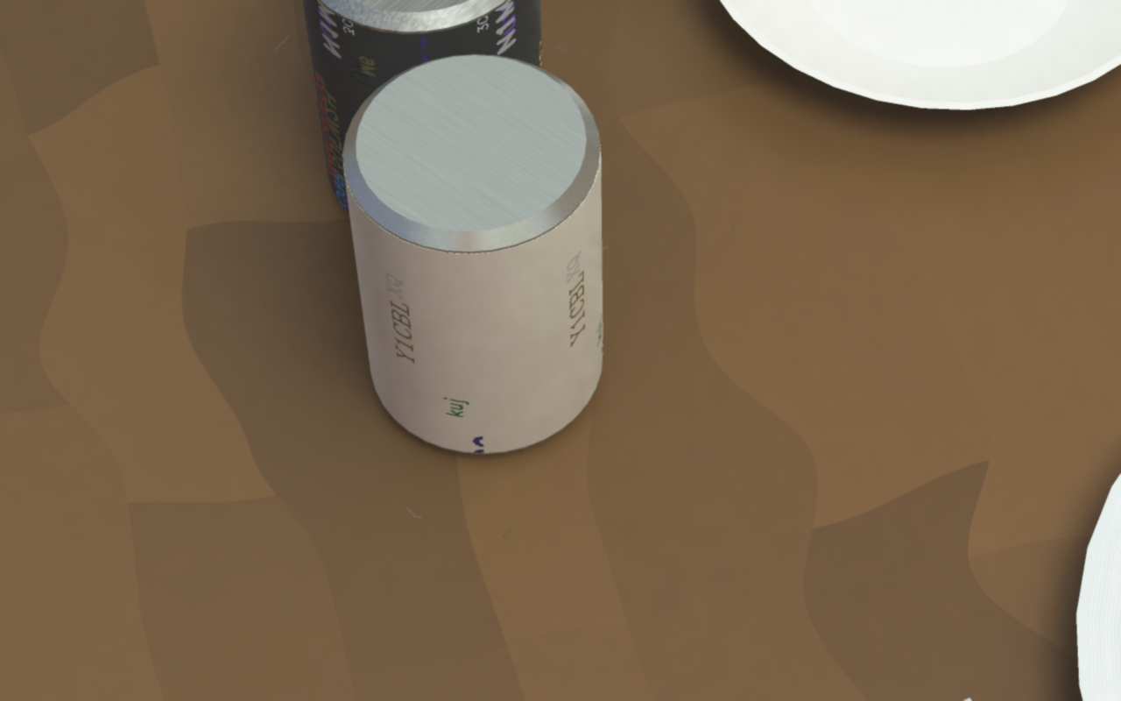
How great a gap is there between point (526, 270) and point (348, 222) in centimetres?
14.6

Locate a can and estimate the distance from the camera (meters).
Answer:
(478, 251), 0.729 meters

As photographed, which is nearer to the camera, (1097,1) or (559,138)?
(559,138)

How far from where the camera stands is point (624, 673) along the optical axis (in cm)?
77.0

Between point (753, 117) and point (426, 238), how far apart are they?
20.1 centimetres

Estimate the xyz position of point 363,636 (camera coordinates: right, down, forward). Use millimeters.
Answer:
(-59, 85, 779)

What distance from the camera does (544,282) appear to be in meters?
0.750

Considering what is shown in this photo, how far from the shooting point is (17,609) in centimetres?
78.7

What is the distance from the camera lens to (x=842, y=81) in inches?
34.29

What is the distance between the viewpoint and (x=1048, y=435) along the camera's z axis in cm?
81.6

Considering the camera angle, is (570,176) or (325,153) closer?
(570,176)

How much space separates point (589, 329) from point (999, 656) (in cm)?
15.6

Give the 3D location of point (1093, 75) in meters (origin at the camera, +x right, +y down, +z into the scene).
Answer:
(0.177, -0.091, 0.870)

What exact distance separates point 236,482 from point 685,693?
0.513 feet

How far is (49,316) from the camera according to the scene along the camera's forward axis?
85.1 cm

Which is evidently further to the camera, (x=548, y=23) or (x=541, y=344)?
(x=548, y=23)

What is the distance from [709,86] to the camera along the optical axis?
904mm

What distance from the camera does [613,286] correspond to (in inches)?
33.62
